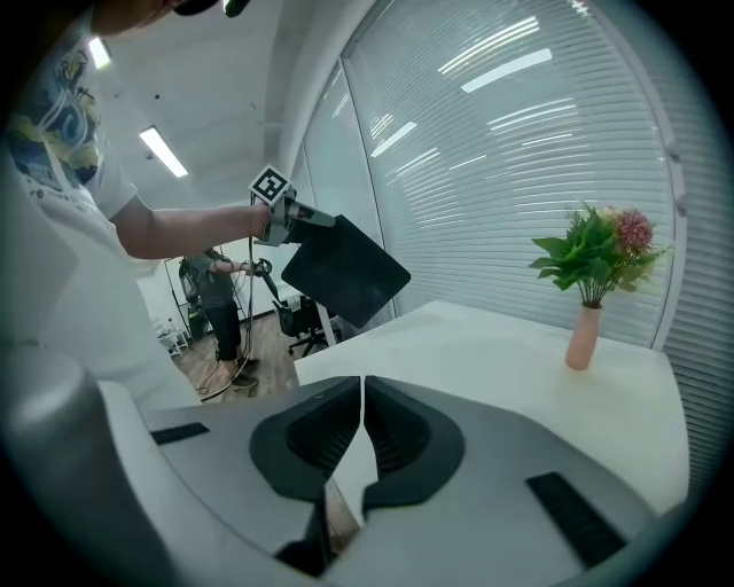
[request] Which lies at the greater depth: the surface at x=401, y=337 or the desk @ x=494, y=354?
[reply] the surface at x=401, y=337
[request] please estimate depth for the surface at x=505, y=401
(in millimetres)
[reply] 231 millimetres
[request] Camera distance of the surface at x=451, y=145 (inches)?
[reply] 18.6 inches
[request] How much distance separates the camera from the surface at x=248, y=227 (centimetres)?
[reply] 32.2 centimetres
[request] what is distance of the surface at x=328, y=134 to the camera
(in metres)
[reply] 1.172 metres
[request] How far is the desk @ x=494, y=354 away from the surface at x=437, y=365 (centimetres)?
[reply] 14.6 centimetres
